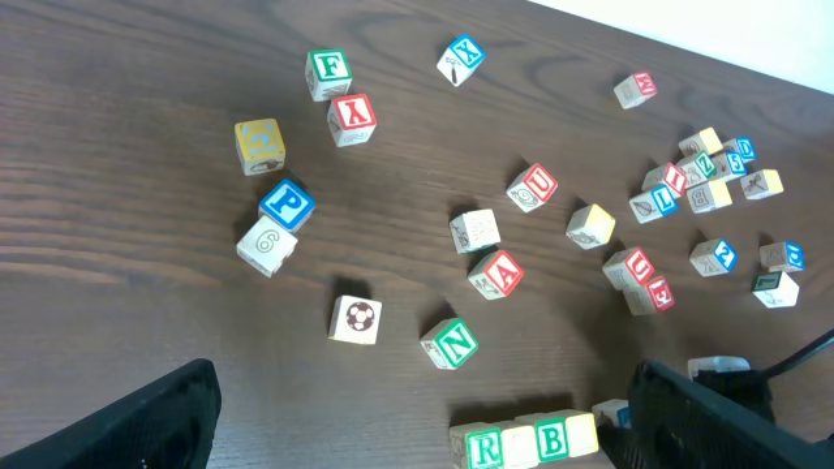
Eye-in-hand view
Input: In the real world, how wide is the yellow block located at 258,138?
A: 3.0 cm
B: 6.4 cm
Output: A: 3.0 cm
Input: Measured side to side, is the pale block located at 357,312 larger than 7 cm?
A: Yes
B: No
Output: B: No
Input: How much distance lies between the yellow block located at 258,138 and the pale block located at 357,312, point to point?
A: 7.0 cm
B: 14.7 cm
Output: B: 14.7 cm
